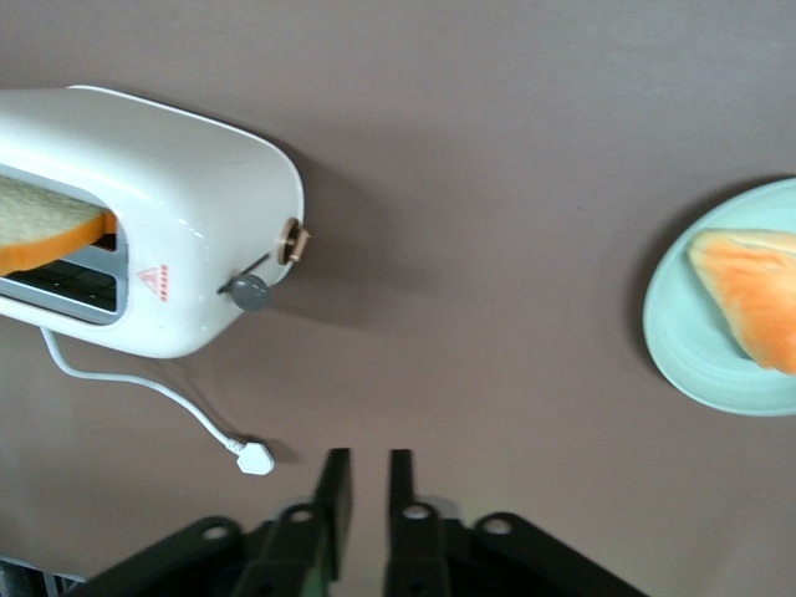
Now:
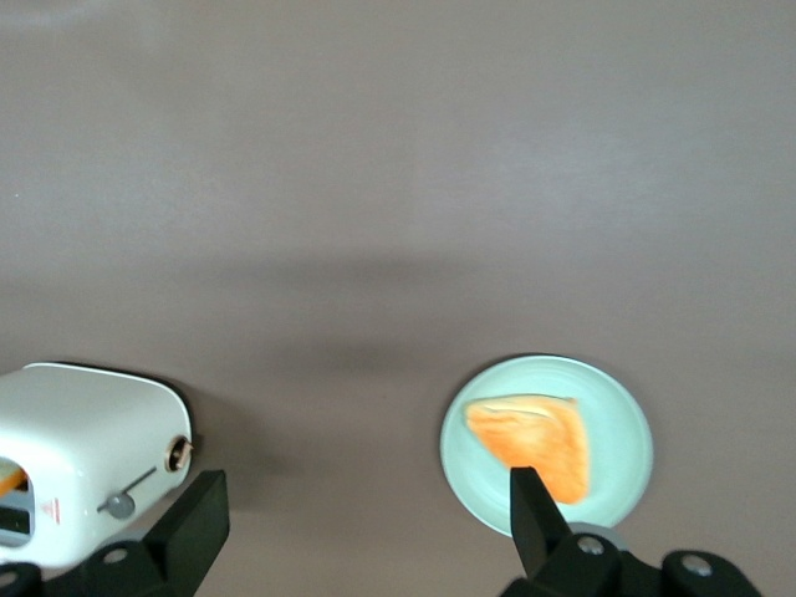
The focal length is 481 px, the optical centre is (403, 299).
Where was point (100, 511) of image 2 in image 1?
[220, 294]
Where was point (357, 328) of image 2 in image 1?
[572, 105]
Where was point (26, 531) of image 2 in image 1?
[110, 306]
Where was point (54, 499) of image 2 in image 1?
[160, 266]
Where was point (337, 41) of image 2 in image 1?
out of view
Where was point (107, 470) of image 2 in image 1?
[229, 240]
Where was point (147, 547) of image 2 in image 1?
on the gripper
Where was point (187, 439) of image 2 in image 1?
[300, 225]
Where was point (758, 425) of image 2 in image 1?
out of view
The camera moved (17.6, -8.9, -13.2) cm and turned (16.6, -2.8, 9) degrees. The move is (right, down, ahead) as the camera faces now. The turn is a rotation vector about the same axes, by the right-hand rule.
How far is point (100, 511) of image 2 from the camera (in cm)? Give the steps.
In image 1: (220, 294)
Lens distortion: small
With the camera's turn undone = (220, 294) rotated by (-16.6, 2.8, -9) degrees = (251, 464)
Disparity in x = 251 − 100 = 151 px
Pixels from centre = 251 − 403 = -152 px
Depth = (focal length × move right − pixels from centre × move ahead) ÷ disparity = (481 × 17.6 − (-152) × (-13.2)) ÷ 151 = (8465.6 − 2006.4) ÷ 151 = 6459.2 ÷ 151 = 42.8 cm
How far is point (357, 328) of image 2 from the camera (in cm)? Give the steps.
In image 1: (572, 105)
Lens distortion: small
With the camera's turn undone = (572, 105) rotated by (-16.6, 2.8, -9) degrees = (565, 228)
Disparity in x = 565 − 357 = 208 px
Pixels from centre = 565 − 403 = 162 px
Depth = (focal length × move right − pixels from centre × move ahead) ÷ disparity = (481 × 17.6 − 162 × (-13.2)) ÷ 208 = (8465.6 − (-2138.4)) ÷ 208 = 10604 ÷ 208 = 51.0 cm
